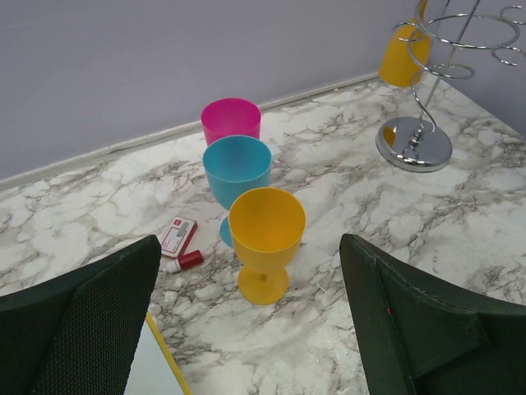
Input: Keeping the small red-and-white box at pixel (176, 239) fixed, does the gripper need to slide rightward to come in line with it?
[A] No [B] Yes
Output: [A]
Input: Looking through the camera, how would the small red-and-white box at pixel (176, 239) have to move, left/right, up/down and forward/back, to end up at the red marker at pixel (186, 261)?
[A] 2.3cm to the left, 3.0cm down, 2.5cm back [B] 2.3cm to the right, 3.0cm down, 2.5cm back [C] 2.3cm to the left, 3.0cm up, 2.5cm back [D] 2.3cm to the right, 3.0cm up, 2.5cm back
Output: [B]
